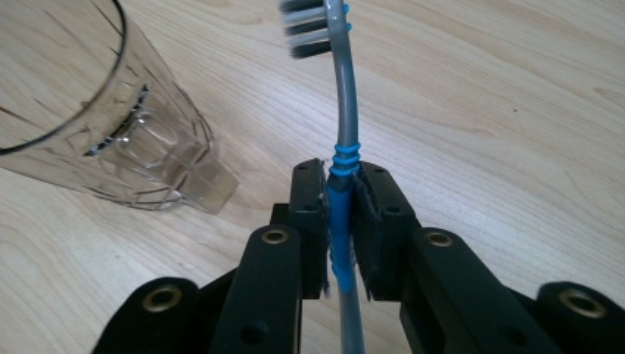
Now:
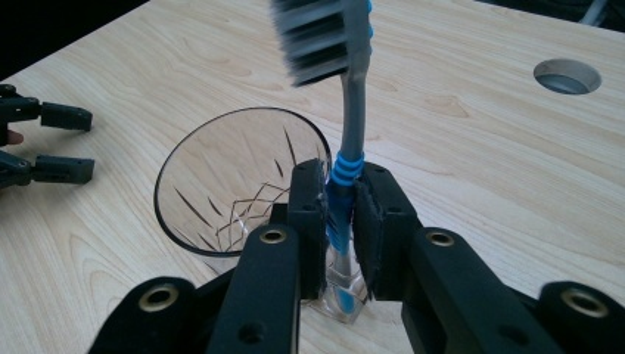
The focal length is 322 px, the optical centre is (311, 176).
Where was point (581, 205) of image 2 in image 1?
[454, 78]
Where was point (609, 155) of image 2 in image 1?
[490, 24]
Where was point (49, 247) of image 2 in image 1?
out of view
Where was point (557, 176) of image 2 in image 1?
[438, 49]
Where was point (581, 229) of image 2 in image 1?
[450, 102]
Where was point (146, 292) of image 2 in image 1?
on the gripper
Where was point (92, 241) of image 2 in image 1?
out of view
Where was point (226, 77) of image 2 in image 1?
out of view
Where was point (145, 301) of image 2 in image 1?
on the gripper
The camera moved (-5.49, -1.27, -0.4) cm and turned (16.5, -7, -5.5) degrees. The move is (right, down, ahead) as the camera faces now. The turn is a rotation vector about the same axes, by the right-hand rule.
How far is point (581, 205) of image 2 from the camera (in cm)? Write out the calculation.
Same point in image 1: (454, 78)
Lens distortion: small
Without the rotation = (454, 78) rotated by (-16.5, 7, 5.5) degrees = (502, 187)
Shift in x = 502 - 581 = -79 px
Pixels from centre = 502 - 311 = 191 px
Depth = (focal length × move right - pixels from centre × move ahead) / shift = (322 × (-5.49) - 191 × (-0.4)) / (-79) = (-1767.78 - (-76.4)) / (-79) = -1691.38 / (-79) = 21.4 cm
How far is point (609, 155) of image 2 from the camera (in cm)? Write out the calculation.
Same point in image 1: (490, 24)
Lens distortion: small
Without the rotation = (490, 24) rotated by (-16.5, 7, 5.5) degrees = (537, 138)
Shift in x = 537 - 609 = -72 px
Pixels from centre = 537 - 311 = 226 px
Depth = (focal length × move right - pixels from centre × move ahead) / shift = (322 × (-5.49) - 226 × (-0.4)) / (-72) = (-1767.78 - (-90.4)) / (-72) = -1677.38 / (-72) = 23.3 cm
